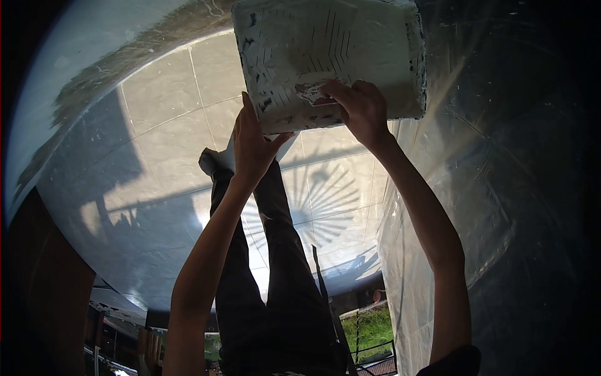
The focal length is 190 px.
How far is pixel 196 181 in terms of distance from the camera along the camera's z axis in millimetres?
898

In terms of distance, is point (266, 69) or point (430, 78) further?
point (430, 78)

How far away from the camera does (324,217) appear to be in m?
1.22

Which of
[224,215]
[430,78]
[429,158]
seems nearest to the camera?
[224,215]

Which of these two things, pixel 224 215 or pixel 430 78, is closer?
pixel 224 215

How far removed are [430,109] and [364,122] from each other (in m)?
0.47

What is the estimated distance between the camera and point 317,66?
31.1cm

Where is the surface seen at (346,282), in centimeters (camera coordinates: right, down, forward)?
(48.8, 94.8, 183.4)

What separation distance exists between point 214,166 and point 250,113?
2.009 feet

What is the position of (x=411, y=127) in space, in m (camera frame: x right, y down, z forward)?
(0.472, -0.279, 0.684)

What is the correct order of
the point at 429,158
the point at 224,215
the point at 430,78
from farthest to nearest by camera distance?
the point at 429,158, the point at 430,78, the point at 224,215

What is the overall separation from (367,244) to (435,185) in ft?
3.34

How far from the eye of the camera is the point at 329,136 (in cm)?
90.1

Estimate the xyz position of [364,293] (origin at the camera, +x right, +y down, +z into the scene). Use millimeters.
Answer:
(731, 1150, 1890)

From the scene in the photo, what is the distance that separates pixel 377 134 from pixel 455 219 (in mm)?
431

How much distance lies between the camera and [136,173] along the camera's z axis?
2.564ft

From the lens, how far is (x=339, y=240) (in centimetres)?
138.9

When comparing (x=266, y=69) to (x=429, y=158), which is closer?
(x=266, y=69)

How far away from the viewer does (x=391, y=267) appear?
41.46 inches

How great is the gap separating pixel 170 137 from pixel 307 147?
672 millimetres

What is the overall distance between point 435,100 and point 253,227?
3.732 feet

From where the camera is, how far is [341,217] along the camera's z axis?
1255mm

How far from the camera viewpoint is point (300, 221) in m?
1.19
